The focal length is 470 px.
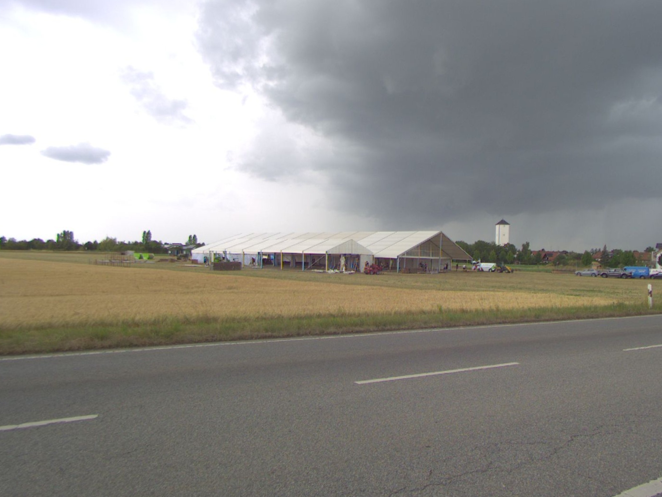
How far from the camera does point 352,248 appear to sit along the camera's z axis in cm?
7730

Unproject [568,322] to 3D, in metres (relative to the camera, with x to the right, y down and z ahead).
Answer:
(6.56, 1.95, 12.53)

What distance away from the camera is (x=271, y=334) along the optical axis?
9857 millimetres

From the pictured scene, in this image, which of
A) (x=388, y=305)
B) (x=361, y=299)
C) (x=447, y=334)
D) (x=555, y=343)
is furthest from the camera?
(x=361, y=299)

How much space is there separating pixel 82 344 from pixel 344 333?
16.0 feet

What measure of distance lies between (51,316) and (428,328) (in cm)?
912

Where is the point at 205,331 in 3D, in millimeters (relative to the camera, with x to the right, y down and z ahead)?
(-2493, 1595, 9488)

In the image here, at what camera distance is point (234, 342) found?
8.88 metres

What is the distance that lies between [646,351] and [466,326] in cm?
405

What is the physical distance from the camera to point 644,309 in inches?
651

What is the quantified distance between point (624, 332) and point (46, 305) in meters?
15.1

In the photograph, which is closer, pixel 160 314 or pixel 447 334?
pixel 447 334

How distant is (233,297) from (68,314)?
239 inches

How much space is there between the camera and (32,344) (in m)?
8.17

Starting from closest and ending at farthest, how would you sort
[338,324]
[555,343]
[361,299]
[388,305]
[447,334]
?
[555,343]
[447,334]
[338,324]
[388,305]
[361,299]

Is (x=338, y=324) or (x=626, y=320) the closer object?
(x=338, y=324)

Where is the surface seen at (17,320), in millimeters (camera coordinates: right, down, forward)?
(-7170, 1598, 11123)

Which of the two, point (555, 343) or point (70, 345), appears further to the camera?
point (555, 343)

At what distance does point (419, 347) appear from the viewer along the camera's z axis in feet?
27.7

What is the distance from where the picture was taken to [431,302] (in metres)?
17.9

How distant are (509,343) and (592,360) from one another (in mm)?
1782

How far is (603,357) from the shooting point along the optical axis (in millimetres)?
7546

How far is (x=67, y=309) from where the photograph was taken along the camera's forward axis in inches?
492
